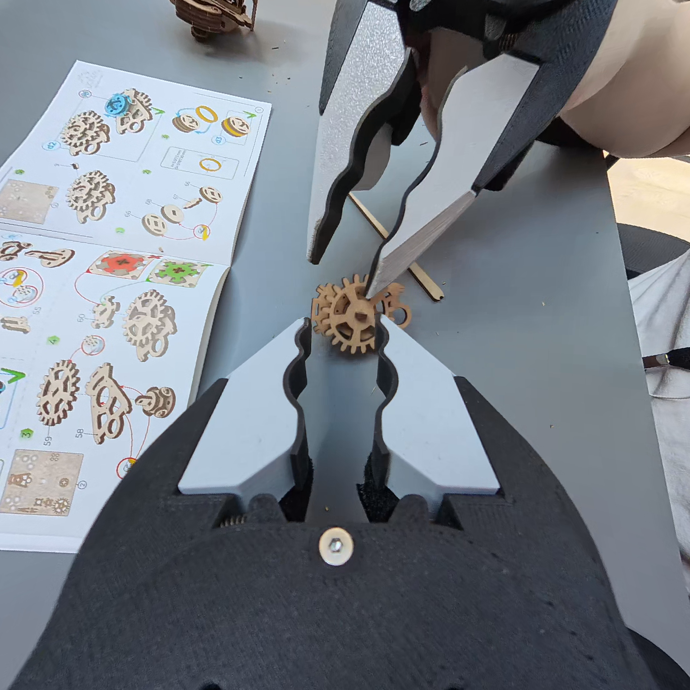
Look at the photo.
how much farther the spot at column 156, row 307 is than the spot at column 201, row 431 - 2.9 in
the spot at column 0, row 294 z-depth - 5.5 in
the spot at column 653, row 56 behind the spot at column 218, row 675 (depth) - 6.1 in
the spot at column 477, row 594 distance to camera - 1.8 in
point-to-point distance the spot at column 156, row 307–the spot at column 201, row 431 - 4.1 in
